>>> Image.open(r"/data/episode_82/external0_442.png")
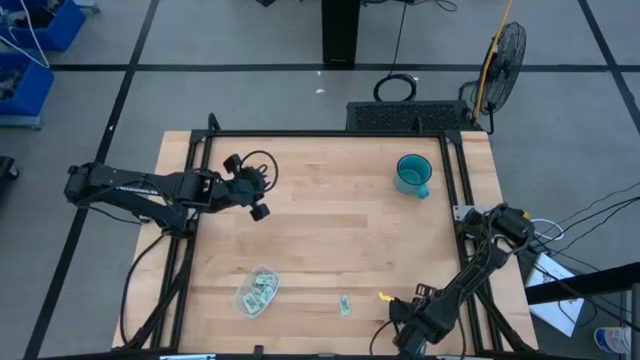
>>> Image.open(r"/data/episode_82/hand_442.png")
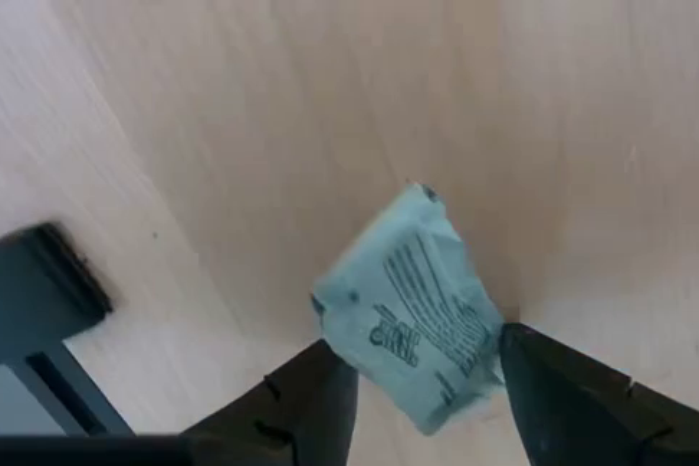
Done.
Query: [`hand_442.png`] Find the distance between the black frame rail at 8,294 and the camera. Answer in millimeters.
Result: 99 millimetres.
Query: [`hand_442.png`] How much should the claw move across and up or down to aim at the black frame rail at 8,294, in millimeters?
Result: Left: 91 millimetres / up: 15 millimetres.
